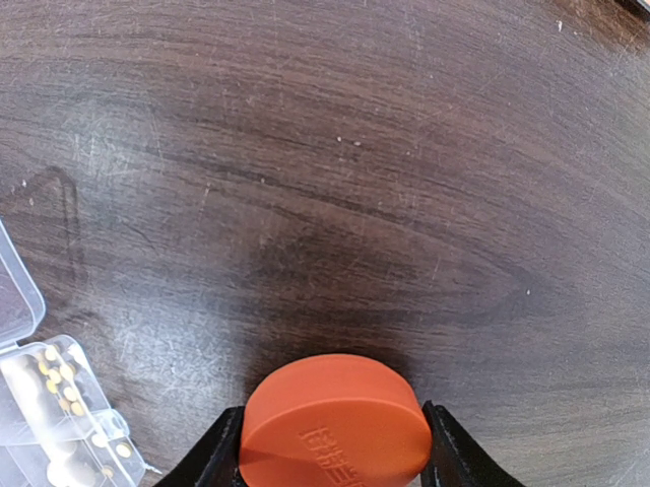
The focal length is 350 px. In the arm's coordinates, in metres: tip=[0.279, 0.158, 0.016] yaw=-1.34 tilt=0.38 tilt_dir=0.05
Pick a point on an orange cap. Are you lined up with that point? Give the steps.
Orange cap: pixel (332, 420)
Going straight down, the gripper lands at: (335, 425)
Error right in the picture ~ -0.003 m
Error up in the picture ~ 0.015 m
Picture right, in the arm's axes = (cos(yaw), sin(yaw)) = (cos(-1.34), sin(-1.34)) = (0.229, -0.973)
Picture up, in the arm's axes = (-sin(yaw), cos(yaw)) = (0.973, 0.229)
Move = error right * picture right + error up * picture up = -0.003 * (0.229, -0.973) + 0.015 * (0.973, 0.229) = (0.014, 0.006) m
New position = tip + move = (0.279, 0.158) + (0.014, 0.006) = (0.293, 0.164) m
Length of the move = sqrt(0.014**2 + 0.006**2) = 0.015 m
Lined up (within 0.02 m)? 0.015 < 0.02, so yes
